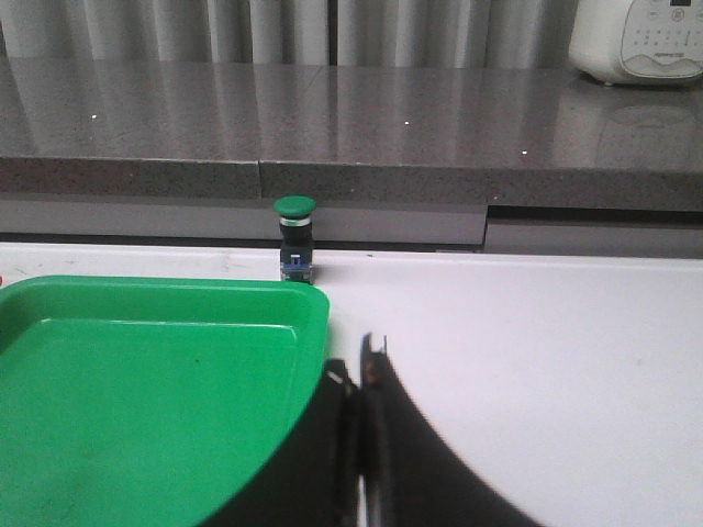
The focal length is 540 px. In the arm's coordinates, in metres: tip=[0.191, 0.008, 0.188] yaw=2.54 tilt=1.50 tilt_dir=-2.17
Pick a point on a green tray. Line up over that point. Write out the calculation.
Green tray: pixel (152, 390)
Going straight down, the gripper lands: below the picture
Offset right in the picture ~ -0.143 m
Offset up in the picture ~ 0.203 m
Picture right, in the arm's axes = (cos(yaw), sin(yaw)) = (cos(2.54), sin(2.54)) = (-0.824, 0.566)
Picture up, in the arm's axes = (-sin(yaw), cos(yaw)) = (-0.566, -0.824)
Move = offset right * picture right + offset up * picture up = -0.143 * (-0.824, 0.566) + 0.203 * (-0.566, -0.824) = (0.003, -0.248) m
Goal = tip + move = (0.191, 0.008) + (0.003, -0.248) = (0.194, -0.240) m
Distance to move = sqrt(0.003**2 + (-0.248)**2) = 0.248 m
Lined up to begin with (within 0.02 m)? 0.248 >= 0.02, so no
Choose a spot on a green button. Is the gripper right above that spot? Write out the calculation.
Green button: pixel (293, 208)
Going straight down, the gripper lands: below the picture
Offset right in the picture ~ -0.055 m
Offset up in the picture ~ 0.352 m
Picture right, in the arm's axes = (cos(yaw), sin(yaw)) = (cos(2.54), sin(2.54)) = (-0.824, 0.566)
Picture up, in the arm's axes = (-sin(yaw), cos(yaw)) = (-0.566, -0.824)
Move = offset right * picture right + offset up * picture up = -0.055 * (-0.824, 0.566) + 0.352 * (-0.566, -0.824) = (-0.154, -0.321) m
Goal = tip + move = (0.191, 0.008) + (-0.154, -0.321) = (0.037, -0.313) m
Distance to move = sqrt((-0.154)**2 + (-0.321)**2) = 0.356 m
Lined up (within 0.02 m)? 0.356 >= 0.02, so no
